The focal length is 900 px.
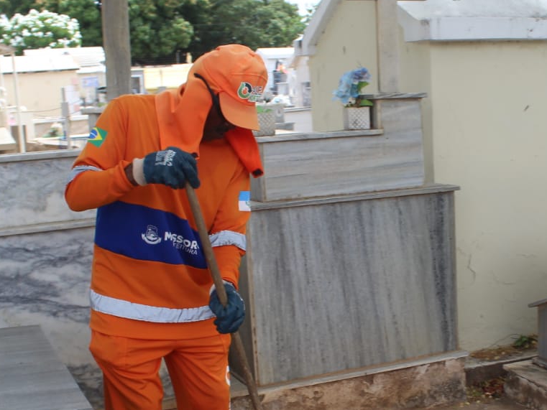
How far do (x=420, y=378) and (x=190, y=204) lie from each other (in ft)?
8.72

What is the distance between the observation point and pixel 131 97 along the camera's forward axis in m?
3.70

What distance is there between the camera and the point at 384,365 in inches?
214

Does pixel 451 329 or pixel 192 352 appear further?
pixel 451 329

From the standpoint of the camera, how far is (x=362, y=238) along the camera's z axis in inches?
210

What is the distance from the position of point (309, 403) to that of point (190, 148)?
2224mm

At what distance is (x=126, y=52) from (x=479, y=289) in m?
2.93

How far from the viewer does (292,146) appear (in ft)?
17.1

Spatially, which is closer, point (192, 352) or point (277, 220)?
point (192, 352)

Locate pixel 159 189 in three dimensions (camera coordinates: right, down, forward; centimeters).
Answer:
(-45, -6, 364)

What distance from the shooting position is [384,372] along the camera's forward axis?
17.7 feet

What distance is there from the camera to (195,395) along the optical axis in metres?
3.77

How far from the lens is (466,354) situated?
18.5 feet

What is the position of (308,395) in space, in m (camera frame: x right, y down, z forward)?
(0.20, 1.12, 5.22)

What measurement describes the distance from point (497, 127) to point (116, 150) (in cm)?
349

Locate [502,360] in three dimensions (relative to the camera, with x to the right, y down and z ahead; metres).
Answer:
(1.60, 1.09, 6.10)

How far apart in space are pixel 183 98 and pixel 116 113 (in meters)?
0.28

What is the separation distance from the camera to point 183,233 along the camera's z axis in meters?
3.68

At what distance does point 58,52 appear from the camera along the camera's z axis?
91.8ft

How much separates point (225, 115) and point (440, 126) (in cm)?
293

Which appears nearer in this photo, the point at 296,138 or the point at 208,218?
the point at 208,218

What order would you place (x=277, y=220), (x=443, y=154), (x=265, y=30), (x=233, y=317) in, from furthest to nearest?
(x=265, y=30) → (x=443, y=154) → (x=277, y=220) → (x=233, y=317)

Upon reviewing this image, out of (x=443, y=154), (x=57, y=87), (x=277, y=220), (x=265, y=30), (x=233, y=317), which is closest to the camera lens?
(x=233, y=317)
